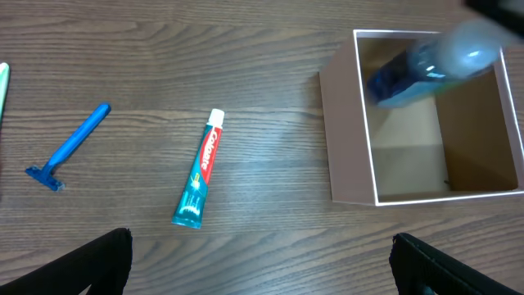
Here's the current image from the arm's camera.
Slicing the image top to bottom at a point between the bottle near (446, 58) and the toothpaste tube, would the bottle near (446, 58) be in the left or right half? Right.
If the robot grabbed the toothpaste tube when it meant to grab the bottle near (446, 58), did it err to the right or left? Left.
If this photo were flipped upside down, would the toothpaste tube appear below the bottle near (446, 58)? No.
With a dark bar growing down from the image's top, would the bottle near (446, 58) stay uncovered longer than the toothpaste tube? No.
